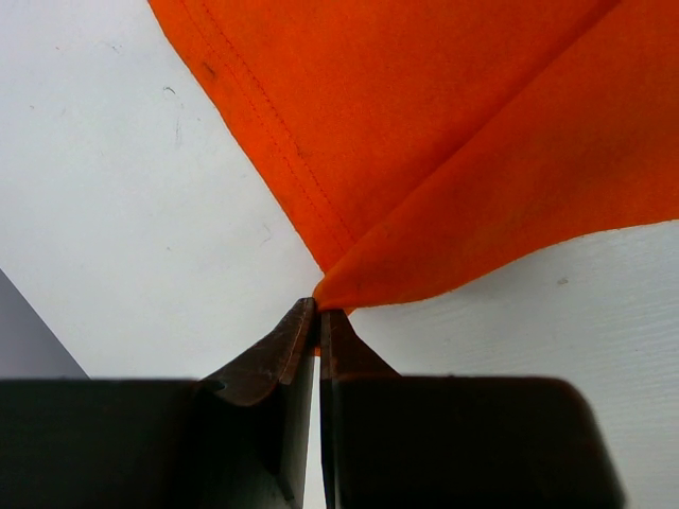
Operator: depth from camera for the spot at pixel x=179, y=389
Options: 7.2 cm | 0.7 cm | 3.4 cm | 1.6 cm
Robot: 3.4 cm
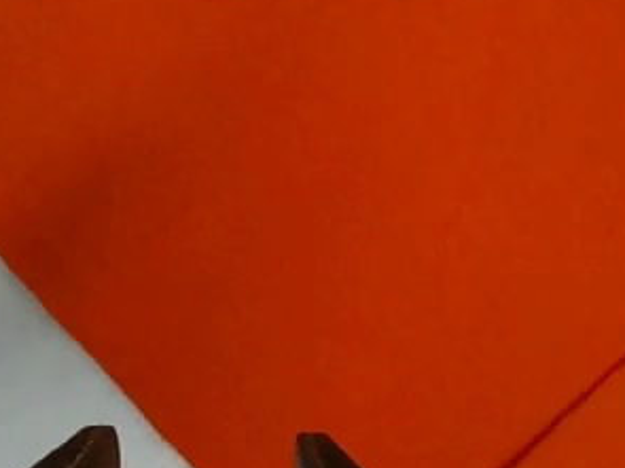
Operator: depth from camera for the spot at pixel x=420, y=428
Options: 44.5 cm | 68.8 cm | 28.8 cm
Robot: 28.8 cm
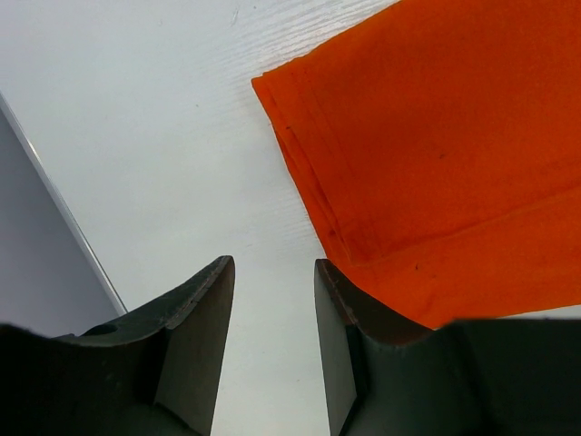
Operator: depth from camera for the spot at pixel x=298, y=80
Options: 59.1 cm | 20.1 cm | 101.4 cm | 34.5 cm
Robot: 20.1 cm
